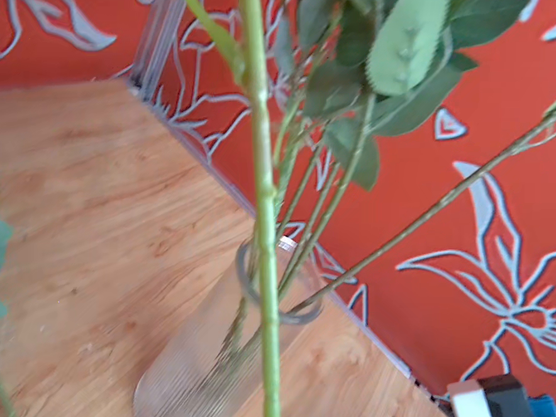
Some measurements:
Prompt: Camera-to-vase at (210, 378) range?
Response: The camera is 308 mm from the vase at (210, 378).

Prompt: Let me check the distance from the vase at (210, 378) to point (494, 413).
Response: About 196 mm apart.

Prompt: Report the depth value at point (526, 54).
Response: 486 mm, roughly.

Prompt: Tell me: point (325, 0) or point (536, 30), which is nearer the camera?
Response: It looks like point (325, 0) is nearer.

